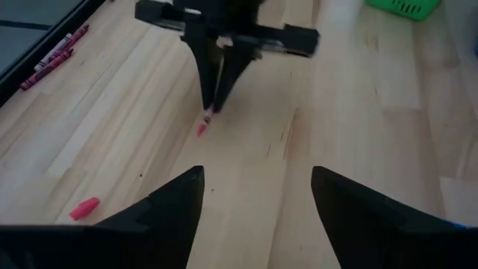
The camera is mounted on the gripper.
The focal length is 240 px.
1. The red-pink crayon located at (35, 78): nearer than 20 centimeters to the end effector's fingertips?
no
